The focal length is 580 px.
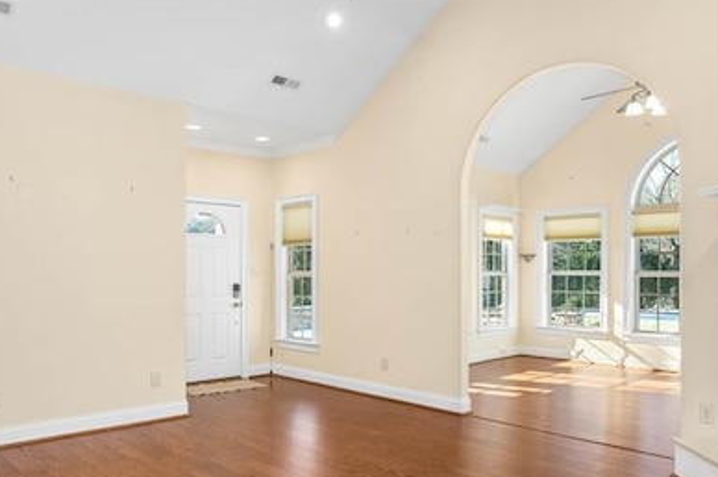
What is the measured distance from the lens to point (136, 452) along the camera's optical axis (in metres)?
4.17

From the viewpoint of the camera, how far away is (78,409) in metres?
4.68

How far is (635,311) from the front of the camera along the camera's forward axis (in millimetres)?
7952

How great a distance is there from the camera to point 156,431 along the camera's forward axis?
4.74 meters

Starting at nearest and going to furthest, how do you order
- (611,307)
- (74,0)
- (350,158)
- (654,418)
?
(74,0), (654,418), (350,158), (611,307)

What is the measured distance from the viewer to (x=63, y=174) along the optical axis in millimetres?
4714

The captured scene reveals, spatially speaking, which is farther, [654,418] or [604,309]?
[604,309]

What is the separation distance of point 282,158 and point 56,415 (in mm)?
4001

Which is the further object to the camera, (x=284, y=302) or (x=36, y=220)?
(x=284, y=302)

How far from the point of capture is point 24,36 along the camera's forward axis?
4.28 meters

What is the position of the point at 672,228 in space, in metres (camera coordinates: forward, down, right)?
(7.63, -0.12, 4.11)

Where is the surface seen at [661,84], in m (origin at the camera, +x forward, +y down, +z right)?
(3.96, -1.03, 2.04)

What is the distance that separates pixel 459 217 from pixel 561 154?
4121 mm

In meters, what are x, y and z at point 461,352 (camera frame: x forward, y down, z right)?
(5.30, 1.05, 0.94)

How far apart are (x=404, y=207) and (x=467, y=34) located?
171 cm

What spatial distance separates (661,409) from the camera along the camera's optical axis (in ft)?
17.6

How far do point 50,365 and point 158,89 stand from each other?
2.49 metres

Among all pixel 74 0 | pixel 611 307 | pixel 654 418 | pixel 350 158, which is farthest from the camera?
pixel 611 307

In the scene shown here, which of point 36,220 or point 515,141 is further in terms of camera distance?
point 515,141

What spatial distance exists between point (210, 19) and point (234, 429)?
3335 mm

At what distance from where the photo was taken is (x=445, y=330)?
542 cm

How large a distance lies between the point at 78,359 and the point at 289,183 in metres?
3.37

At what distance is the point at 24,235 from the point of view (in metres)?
4.49
